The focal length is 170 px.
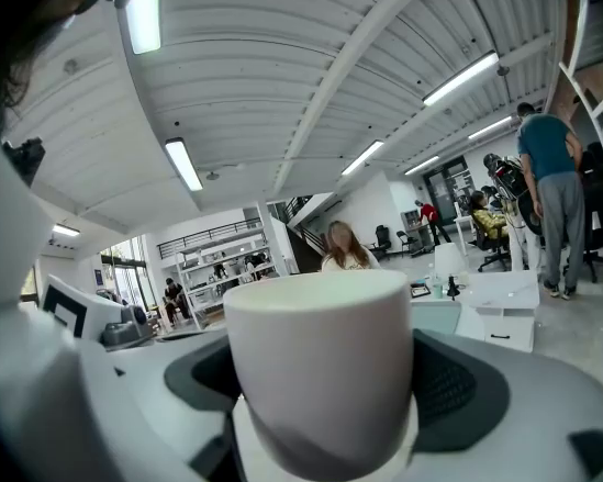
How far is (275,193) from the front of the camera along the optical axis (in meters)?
4.29

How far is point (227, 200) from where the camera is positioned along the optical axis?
399.0 cm

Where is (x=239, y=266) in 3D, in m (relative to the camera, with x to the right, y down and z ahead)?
(-1.319, 0.527, 3.466)

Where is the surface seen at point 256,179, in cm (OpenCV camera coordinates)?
(-102.2, -137.1, 360.9)

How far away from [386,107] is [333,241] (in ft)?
8.53

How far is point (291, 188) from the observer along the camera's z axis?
14.727 ft

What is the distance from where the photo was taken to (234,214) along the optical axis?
5552 millimetres

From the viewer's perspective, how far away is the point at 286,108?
6.275ft

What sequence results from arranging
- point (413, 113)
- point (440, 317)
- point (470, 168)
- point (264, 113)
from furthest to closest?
1. point (470, 168)
2. point (413, 113)
3. point (264, 113)
4. point (440, 317)

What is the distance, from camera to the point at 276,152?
2.85m

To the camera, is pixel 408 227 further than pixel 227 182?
Yes

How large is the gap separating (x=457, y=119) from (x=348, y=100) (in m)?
2.94

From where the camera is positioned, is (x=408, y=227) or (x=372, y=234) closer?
(x=408, y=227)

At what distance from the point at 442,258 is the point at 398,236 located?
163.71 inches

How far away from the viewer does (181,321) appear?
412.6 centimetres

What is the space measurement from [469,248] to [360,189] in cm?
384.6

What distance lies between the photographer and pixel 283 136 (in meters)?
2.49

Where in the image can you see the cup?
(321,366)
